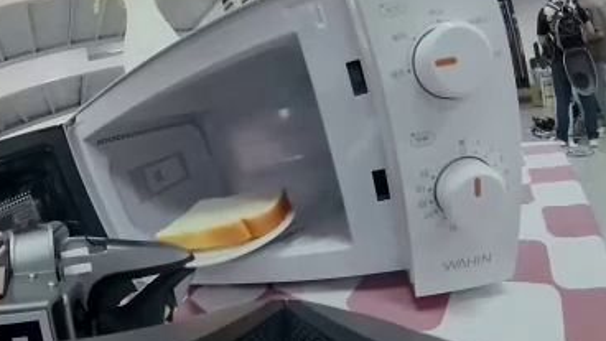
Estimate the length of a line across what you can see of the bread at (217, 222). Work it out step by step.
True span ≈ 12.8 cm
Opposite edges: (164, 230), (286, 213)
Span in the image = √((286 − 164)² + (230 − 213)²) = 123 px
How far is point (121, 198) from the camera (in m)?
0.288
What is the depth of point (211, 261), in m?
0.206
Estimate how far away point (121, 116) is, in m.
0.220
